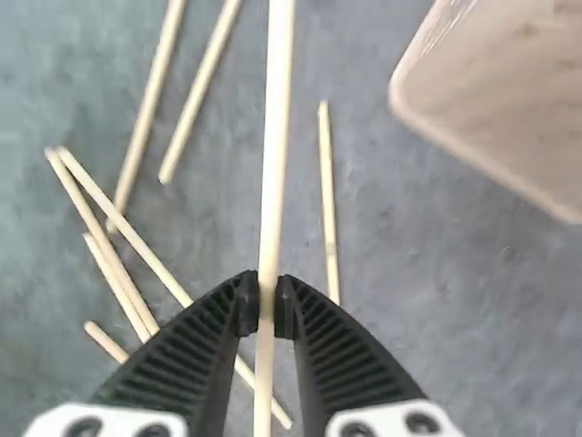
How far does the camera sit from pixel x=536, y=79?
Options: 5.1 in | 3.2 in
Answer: 5.1 in
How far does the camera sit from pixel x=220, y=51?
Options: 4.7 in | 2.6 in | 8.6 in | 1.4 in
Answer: 8.6 in
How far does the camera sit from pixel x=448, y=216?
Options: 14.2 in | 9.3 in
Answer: 9.3 in
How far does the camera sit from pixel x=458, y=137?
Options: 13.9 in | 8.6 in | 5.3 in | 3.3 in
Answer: 8.6 in
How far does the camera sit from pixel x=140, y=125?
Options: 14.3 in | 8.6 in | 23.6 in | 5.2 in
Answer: 8.6 in
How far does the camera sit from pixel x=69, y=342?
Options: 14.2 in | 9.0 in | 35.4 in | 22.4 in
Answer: 9.0 in
